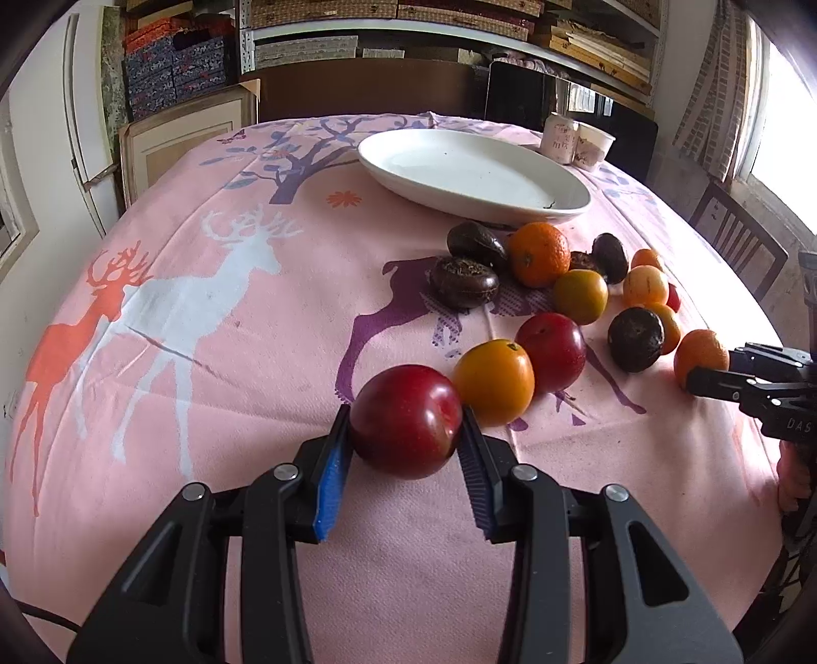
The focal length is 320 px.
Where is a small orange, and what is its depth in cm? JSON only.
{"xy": [491, 379], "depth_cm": 12.0}
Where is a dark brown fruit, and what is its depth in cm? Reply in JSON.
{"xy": [637, 330], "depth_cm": 15.5}
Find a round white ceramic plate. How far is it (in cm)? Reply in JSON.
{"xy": [472, 176], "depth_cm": 31.8}
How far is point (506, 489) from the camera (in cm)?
7.3
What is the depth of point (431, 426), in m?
0.093
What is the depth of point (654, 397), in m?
0.149
